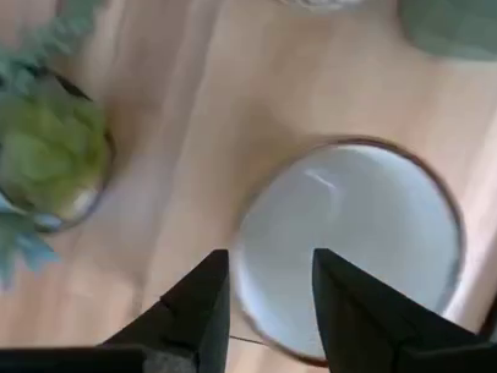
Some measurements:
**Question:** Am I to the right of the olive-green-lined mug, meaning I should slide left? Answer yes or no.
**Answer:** No

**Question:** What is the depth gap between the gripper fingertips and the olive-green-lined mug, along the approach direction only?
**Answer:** 10.5 cm

